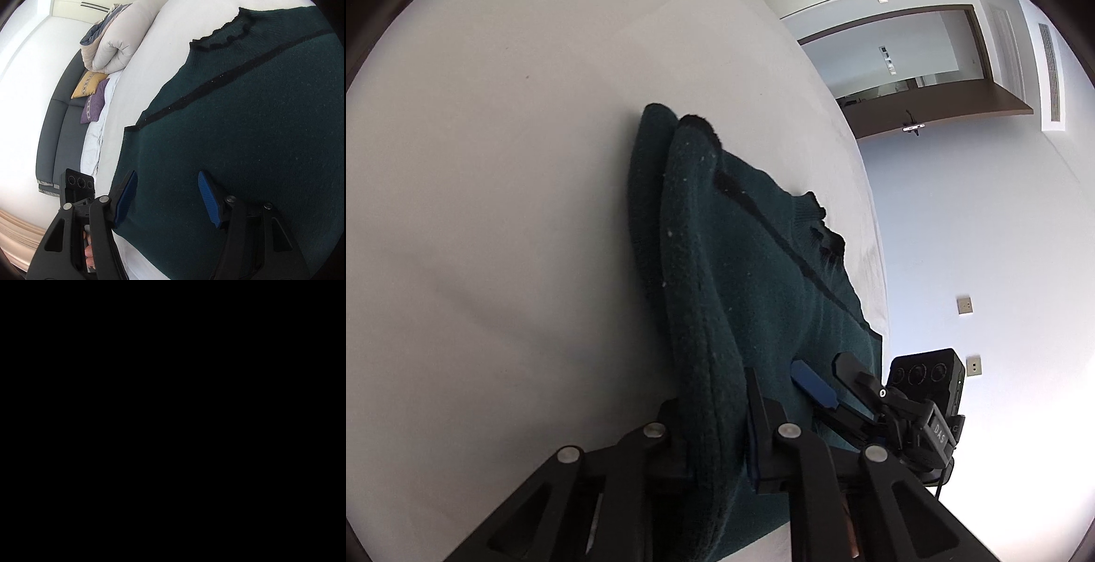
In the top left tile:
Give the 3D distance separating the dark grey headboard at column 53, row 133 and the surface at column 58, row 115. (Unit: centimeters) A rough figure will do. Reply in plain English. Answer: The distance of the dark grey headboard at column 53, row 133 from the surface at column 58, row 115 is about 26 cm.
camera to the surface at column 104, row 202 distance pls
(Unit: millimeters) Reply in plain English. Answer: In this image, the depth of the surface at column 104, row 202 is roughly 76 mm.
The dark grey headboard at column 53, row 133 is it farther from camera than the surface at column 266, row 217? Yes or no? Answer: Yes.
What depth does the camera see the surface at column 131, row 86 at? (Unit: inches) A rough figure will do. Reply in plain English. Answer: In this image, the depth of the surface at column 131, row 86 is roughly 26 in.
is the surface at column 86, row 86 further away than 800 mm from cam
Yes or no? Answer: Yes.
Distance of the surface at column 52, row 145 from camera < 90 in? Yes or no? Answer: Yes.
